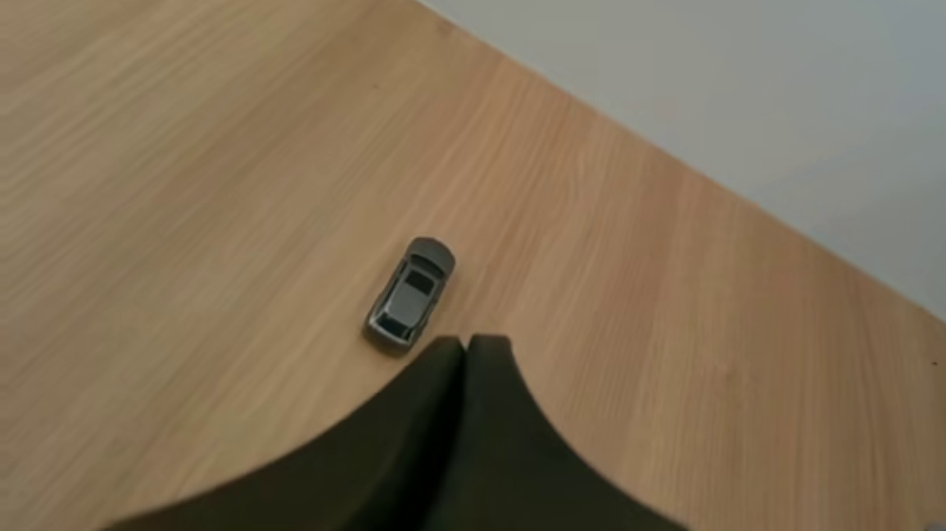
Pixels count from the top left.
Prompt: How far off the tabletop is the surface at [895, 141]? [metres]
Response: 0.109 m

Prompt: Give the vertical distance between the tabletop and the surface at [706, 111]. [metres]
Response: 0.049 m

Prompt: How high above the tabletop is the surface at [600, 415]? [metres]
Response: 0.000 m

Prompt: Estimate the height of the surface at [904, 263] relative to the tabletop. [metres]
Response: 0.027 m

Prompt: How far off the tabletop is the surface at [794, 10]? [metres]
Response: 0.146 m

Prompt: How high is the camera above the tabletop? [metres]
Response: 0.295 m

